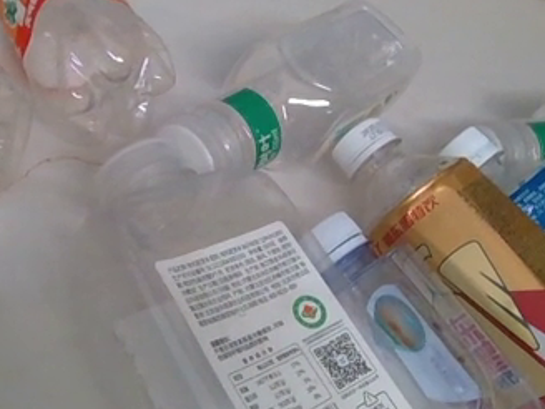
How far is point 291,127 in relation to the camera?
30.7 centimetres

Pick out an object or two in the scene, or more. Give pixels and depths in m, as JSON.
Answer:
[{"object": "white label", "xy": [278, 373], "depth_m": 0.216}]

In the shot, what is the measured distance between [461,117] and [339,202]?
14.9cm

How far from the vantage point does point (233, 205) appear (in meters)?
0.249

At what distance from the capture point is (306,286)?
0.240m

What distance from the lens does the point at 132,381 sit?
24.3 centimetres

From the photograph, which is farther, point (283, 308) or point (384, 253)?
point (384, 253)

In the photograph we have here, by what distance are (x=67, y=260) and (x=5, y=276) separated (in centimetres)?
2.6

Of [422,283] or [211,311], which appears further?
[422,283]

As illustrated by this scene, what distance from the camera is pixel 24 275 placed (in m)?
0.248

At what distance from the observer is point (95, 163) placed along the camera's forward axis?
0.298 m

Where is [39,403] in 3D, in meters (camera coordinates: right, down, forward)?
(-0.082, 0.070, 0.223)

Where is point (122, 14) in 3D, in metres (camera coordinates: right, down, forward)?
(-0.065, -0.083, 0.279)

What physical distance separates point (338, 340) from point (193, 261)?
2.26 inches

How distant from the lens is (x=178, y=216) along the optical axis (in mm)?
235

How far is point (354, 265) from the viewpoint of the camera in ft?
0.912

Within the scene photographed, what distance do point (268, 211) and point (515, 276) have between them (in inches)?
4.27
